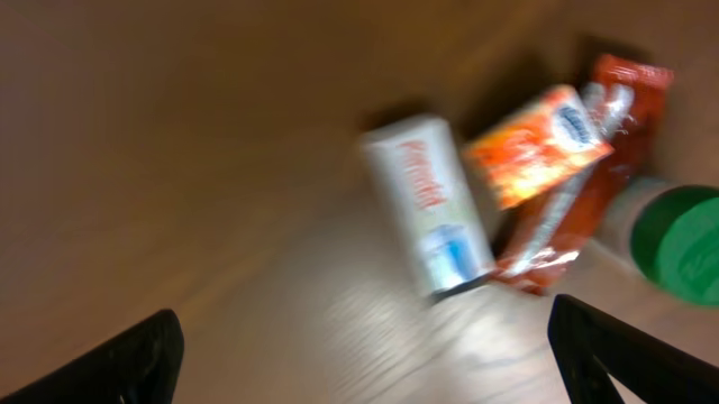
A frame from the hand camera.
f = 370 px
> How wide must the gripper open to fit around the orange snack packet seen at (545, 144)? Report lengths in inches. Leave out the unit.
2.7
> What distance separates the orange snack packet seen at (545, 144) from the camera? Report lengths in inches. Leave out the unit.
8.5
